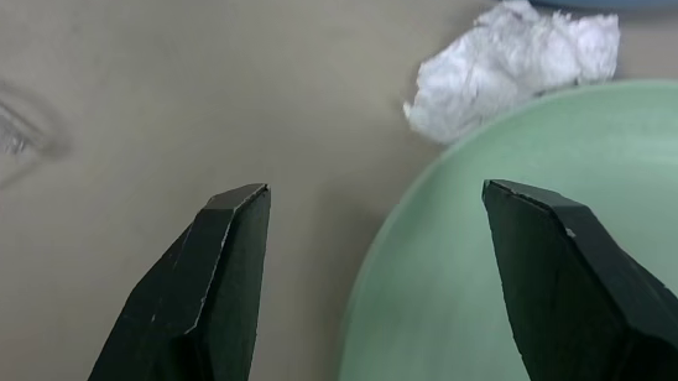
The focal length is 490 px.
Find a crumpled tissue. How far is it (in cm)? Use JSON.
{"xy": [510, 63], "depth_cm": 15.9}
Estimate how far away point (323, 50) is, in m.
0.170
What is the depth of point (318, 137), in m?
0.152
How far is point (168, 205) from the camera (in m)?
0.142
